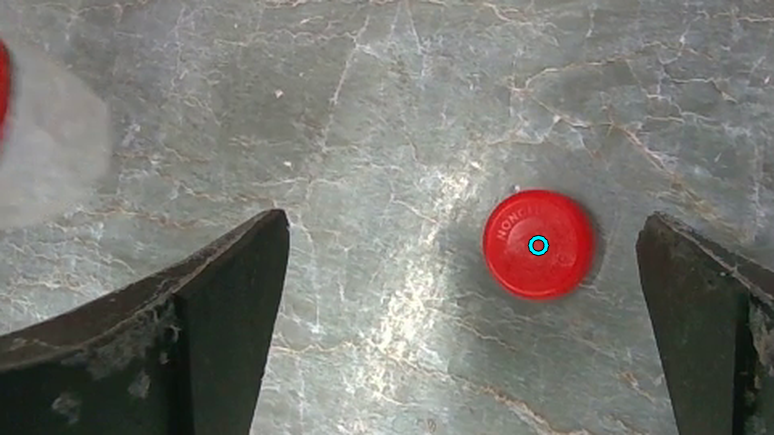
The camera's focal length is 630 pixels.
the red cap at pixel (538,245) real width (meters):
0.033
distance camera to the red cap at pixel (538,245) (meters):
0.179
